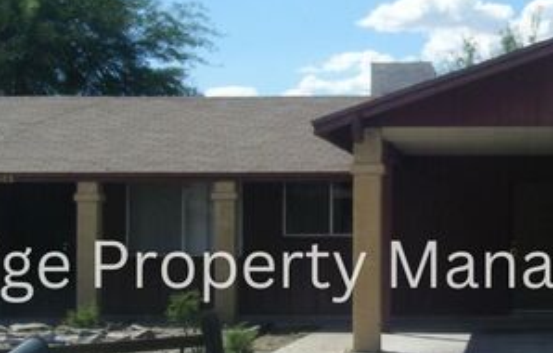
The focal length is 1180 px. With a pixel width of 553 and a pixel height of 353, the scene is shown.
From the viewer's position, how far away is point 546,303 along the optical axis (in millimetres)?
20098

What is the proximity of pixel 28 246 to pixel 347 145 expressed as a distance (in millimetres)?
8535

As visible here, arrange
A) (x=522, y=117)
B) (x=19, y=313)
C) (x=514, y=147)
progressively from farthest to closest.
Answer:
(x=19, y=313), (x=514, y=147), (x=522, y=117)

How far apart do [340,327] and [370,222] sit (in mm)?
4453

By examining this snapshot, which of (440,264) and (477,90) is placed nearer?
(477,90)

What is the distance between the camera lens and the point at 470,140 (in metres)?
17.0

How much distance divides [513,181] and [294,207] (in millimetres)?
3900

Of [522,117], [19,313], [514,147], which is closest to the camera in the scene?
[522,117]

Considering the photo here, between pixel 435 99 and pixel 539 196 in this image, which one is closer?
pixel 435 99

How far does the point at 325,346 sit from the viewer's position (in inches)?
639

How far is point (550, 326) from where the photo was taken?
717 inches

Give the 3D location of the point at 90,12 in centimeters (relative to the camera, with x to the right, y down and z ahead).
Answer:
(-654, -577, 4311)

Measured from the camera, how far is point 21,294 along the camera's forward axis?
72.7ft

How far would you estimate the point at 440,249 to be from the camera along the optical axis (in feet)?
66.9

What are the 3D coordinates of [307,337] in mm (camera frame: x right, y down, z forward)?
(457, 2415, 17736)

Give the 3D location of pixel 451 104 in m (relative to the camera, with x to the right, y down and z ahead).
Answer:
(2.19, -0.90, 14.73)

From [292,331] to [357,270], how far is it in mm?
4294

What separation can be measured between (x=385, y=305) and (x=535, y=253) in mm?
3782

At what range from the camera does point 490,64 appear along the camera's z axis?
14.2 meters

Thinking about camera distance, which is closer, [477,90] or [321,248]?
[477,90]

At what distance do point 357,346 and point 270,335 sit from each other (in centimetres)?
360

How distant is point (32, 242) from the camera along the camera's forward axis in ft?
74.2

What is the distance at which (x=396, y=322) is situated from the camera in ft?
64.3
